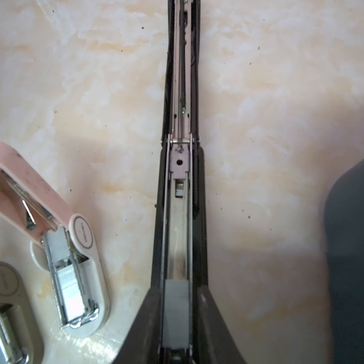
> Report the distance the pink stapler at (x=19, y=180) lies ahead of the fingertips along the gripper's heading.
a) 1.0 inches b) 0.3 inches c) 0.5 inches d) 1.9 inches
a) 1.0 inches
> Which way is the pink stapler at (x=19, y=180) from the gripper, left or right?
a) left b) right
a) left
